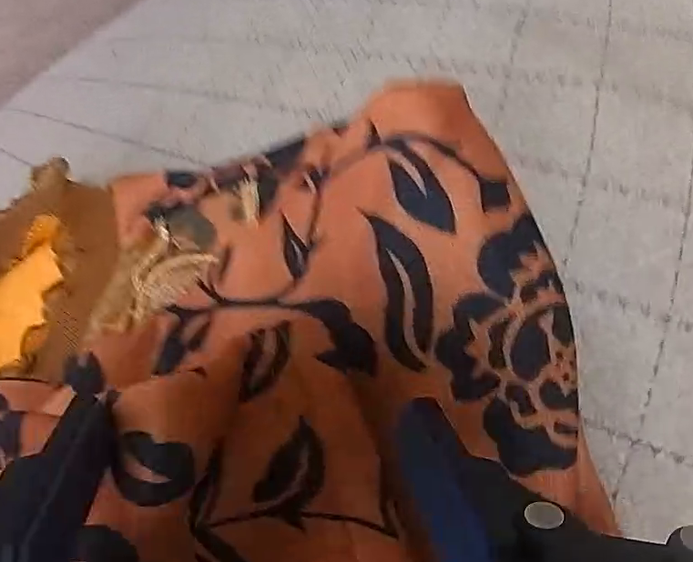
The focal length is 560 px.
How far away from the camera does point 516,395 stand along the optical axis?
0.433 feet

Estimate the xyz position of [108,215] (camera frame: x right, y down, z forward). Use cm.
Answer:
(-10.1, -2.8, 22.2)

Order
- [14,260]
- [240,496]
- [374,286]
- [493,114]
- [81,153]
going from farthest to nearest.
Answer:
[81,153]
[14,260]
[493,114]
[374,286]
[240,496]

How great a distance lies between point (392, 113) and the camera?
163mm

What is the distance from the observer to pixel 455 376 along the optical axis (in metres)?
0.14

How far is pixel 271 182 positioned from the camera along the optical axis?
0.19 m

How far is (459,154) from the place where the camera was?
0.15 metres

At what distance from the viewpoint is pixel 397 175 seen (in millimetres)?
158

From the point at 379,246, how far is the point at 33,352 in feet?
0.53

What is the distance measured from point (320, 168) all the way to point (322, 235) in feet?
0.07

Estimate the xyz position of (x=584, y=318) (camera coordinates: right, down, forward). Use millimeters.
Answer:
(67, 11, 146)

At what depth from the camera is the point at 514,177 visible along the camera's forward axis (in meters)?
0.17

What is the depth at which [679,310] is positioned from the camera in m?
0.14

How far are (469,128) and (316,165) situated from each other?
5.0cm

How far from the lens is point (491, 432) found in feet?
0.43

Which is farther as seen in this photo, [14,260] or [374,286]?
[14,260]

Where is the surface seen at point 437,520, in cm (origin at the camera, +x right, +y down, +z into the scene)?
(1.7, 4.2, 9.1)

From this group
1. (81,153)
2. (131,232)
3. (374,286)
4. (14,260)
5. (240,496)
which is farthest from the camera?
(81,153)

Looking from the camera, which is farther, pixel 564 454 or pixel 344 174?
pixel 344 174

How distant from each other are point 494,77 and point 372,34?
0.06 meters

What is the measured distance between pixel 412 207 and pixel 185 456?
0.09 meters

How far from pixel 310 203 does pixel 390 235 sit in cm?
3.0

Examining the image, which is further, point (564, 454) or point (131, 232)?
point (131, 232)
